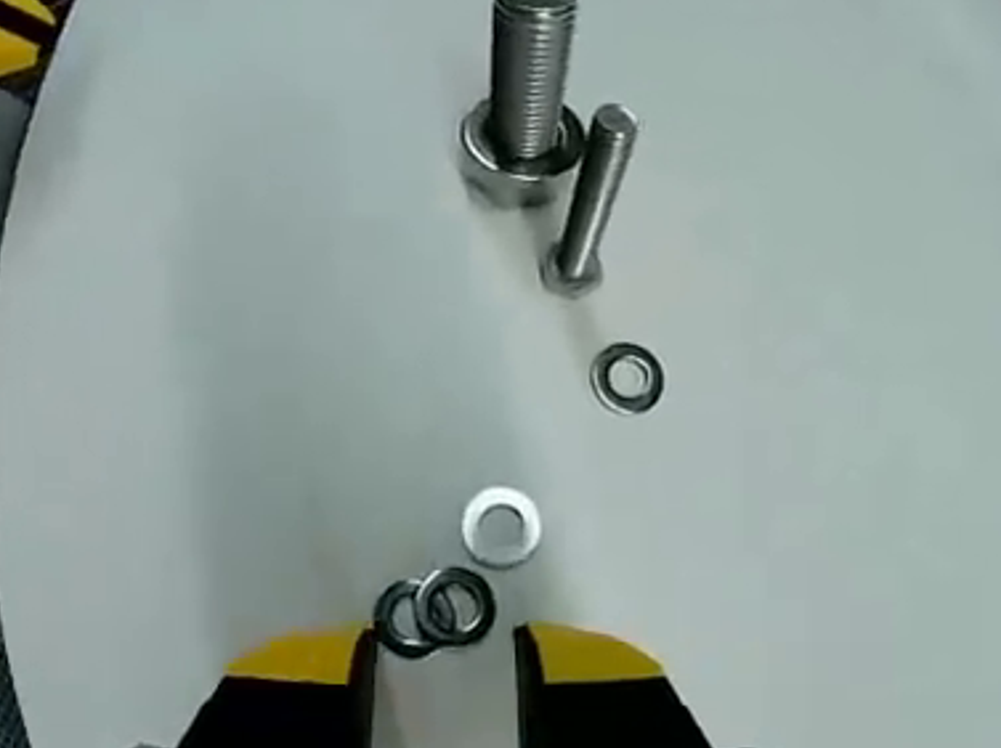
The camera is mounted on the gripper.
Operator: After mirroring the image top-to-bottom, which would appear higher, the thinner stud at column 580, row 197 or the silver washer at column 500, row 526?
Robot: The silver washer.
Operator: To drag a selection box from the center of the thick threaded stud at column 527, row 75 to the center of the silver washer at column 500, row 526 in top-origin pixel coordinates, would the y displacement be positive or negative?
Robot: Positive.
